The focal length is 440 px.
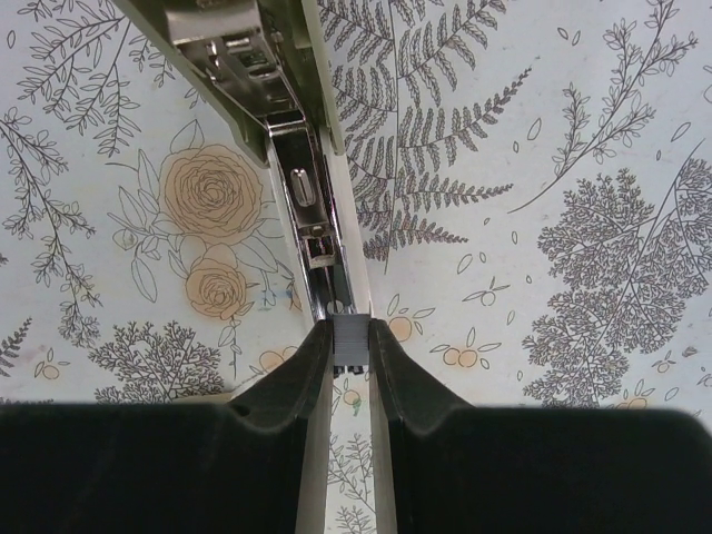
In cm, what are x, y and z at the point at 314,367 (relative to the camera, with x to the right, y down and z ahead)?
(-0.9, 2.1, 9.7)

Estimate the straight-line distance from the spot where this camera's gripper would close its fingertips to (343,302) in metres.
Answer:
0.017

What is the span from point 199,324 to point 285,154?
0.331ft

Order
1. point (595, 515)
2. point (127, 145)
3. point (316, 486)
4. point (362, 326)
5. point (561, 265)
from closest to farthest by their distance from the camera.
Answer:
point (595, 515) → point (316, 486) → point (362, 326) → point (127, 145) → point (561, 265)

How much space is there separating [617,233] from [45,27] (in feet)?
0.763

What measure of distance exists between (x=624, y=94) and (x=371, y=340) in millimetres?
138

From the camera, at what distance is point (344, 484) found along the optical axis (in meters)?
0.232

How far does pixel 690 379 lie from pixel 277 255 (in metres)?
0.211

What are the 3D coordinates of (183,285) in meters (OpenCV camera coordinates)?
(-0.074, 0.006, 0.186)

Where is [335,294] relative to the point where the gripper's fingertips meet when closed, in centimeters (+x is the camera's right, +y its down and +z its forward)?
(-0.6, -1.1, 1.4)

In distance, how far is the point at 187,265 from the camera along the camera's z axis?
18.3cm

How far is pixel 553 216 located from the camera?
0.597 ft

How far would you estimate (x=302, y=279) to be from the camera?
0.178 meters

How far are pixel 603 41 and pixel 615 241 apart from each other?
80 millimetres

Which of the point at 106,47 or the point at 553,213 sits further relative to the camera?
the point at 553,213

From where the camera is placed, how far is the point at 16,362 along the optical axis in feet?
0.645

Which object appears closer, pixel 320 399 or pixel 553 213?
pixel 320 399

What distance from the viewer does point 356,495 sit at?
0.235 m

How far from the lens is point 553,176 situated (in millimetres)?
176

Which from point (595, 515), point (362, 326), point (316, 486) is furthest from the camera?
point (362, 326)

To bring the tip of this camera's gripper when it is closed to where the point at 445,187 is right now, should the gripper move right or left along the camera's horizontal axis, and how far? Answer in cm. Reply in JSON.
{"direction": "right", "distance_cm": 3.7}

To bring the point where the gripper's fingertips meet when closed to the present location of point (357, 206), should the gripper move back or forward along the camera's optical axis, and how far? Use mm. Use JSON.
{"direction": "forward", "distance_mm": 28}

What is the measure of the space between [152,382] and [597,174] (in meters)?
0.216

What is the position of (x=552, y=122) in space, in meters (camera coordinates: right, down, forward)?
(0.076, -0.058, 0.168)

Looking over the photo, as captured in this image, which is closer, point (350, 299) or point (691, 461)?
point (691, 461)

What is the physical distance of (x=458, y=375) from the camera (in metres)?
0.209

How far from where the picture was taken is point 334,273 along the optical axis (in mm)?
159
